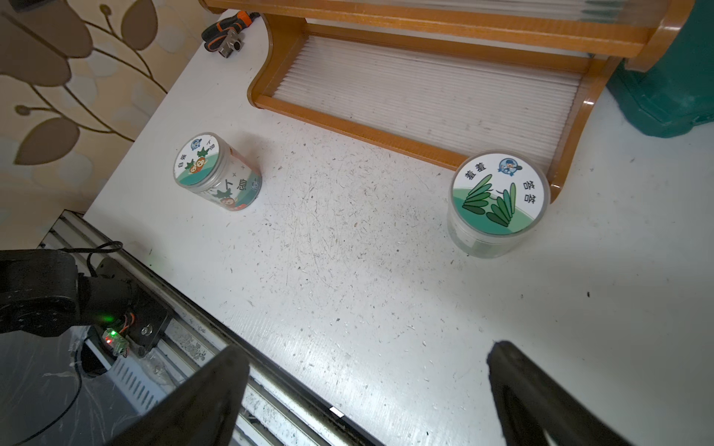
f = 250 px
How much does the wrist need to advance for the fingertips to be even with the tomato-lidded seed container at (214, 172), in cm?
roughly 26.6 cm
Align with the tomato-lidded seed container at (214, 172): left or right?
left
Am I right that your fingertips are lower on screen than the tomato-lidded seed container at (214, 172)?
yes
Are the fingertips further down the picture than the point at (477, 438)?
no
